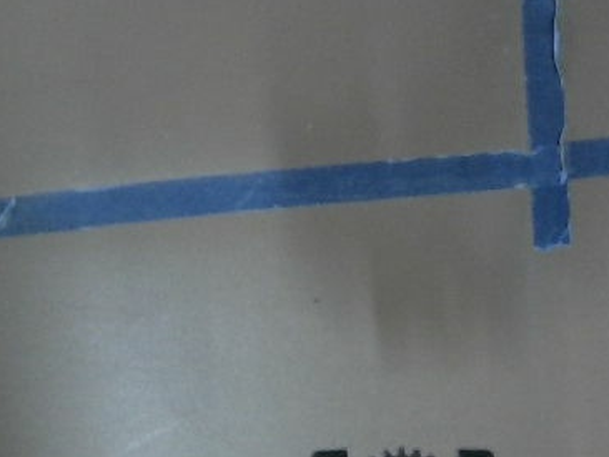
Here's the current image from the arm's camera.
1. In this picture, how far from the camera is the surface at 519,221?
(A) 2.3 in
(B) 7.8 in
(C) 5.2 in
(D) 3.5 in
(B)
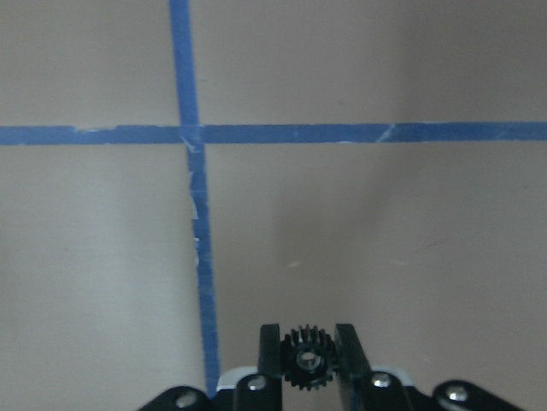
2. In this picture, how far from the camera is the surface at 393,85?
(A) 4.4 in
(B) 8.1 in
(B)
